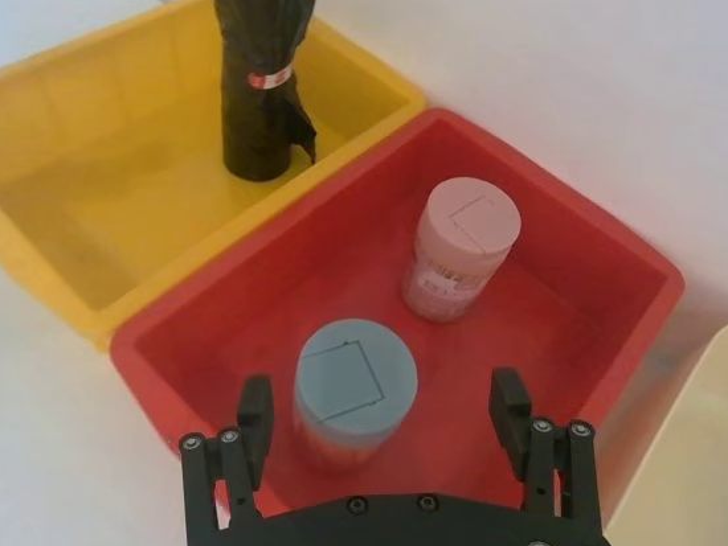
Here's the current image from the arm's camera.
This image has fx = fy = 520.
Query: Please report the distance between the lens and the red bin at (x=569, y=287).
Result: roughly 32.7 cm
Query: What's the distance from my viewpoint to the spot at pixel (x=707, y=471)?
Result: roughly 29.5 cm
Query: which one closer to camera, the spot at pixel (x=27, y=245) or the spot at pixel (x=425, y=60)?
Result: the spot at pixel (x=27, y=245)
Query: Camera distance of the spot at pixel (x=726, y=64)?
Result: roughly 22.0 cm
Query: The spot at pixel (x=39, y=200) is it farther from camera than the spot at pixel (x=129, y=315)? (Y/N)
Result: Y
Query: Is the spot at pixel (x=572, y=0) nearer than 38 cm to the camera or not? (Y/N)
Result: Y
